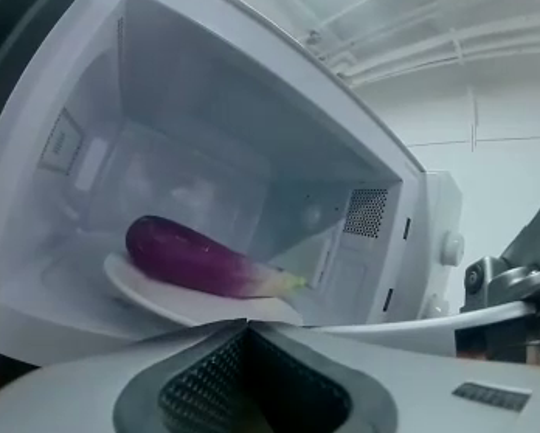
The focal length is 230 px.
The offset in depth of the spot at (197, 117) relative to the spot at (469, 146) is -1.320 m.
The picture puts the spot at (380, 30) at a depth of 1.933 m.
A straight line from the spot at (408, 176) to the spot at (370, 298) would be 0.134 m long.
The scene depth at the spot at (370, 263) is 0.232 m.
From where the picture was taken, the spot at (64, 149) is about 0.178 m away.
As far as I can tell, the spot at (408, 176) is 0.231 m from the camera.
